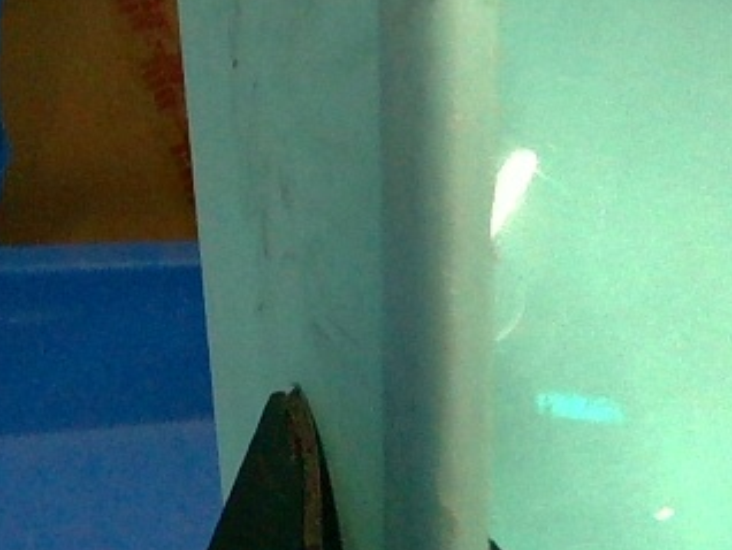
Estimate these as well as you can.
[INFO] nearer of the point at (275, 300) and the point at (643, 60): The point at (275, 300)
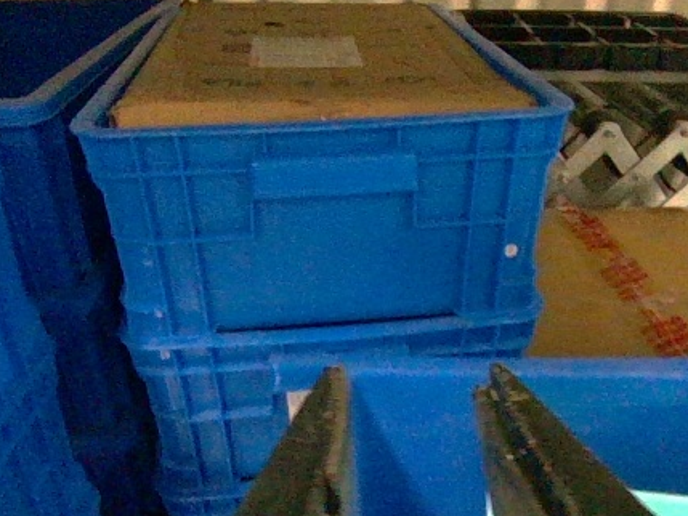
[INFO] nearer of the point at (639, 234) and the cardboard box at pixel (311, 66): The cardboard box at pixel (311, 66)
